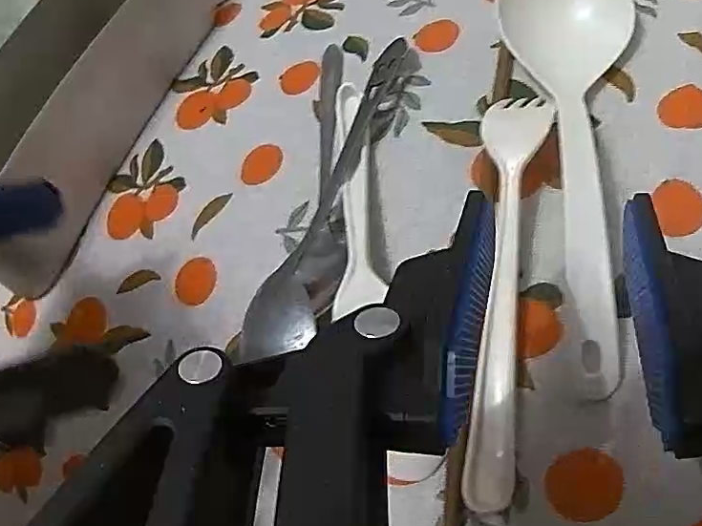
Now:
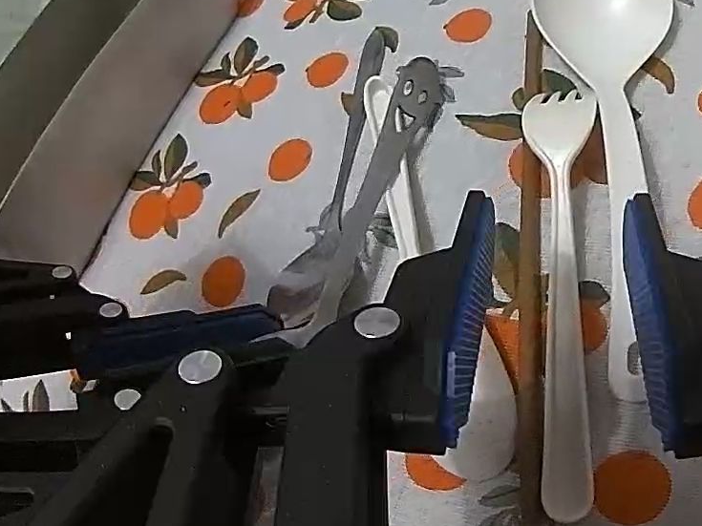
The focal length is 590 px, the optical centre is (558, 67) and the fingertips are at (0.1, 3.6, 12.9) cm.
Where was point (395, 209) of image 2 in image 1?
[351, 213]
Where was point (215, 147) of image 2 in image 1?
[190, 152]
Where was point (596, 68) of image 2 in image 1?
[558, 77]
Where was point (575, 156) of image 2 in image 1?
[527, 162]
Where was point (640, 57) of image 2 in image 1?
[601, 67]
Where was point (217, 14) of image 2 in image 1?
[195, 23]
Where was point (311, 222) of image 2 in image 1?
[280, 225]
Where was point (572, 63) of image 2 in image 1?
[534, 72]
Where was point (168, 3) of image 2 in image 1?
[148, 10]
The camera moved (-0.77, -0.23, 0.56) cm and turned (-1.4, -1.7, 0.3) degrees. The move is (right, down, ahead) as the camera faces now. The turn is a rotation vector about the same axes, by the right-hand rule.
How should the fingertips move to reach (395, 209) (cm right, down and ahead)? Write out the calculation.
In image 1: (351, 213)
Lens distortion: too large to triangulate
Estimated depth: about 19.4 cm
Right of the camera: about -5.6 cm
Down from the camera: about 4.9 cm
From the fingertips = (right, down, depth) - fingertips = (-5.6, 4.9, 19.4) - (0.1, 3.6, 12.9) = (-5.7, 1.3, 6.5) cm
Between the fingers? no
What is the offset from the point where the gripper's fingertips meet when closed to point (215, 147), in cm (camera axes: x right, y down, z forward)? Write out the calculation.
In image 1: (190, 152)
Lens distortion: too large to triangulate
Estimated depth: about 23.0 cm
Right of the camera: about -15.3 cm
Down from the camera: about 3.6 cm
From the fingertips = (right, down, depth) - fingertips = (-15.3, 3.6, 23.0) - (0.1, 3.6, 12.9) = (-15.4, 0.0, 10.1) cm
Between the fingers? no
